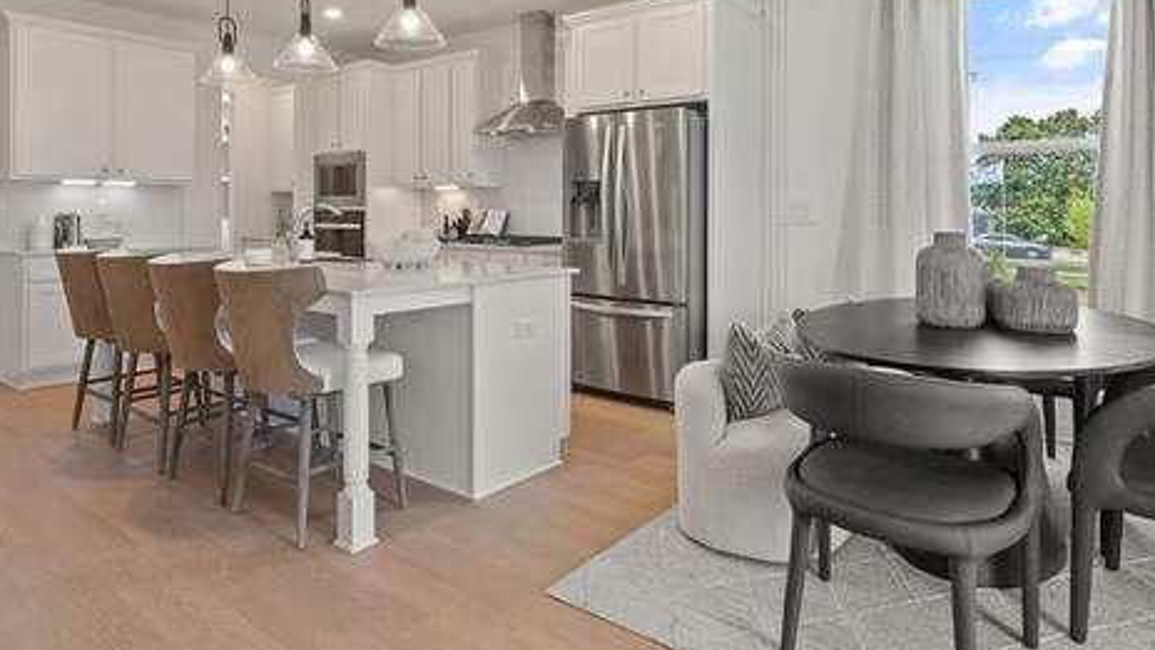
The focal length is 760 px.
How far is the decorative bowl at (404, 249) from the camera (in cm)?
342.2
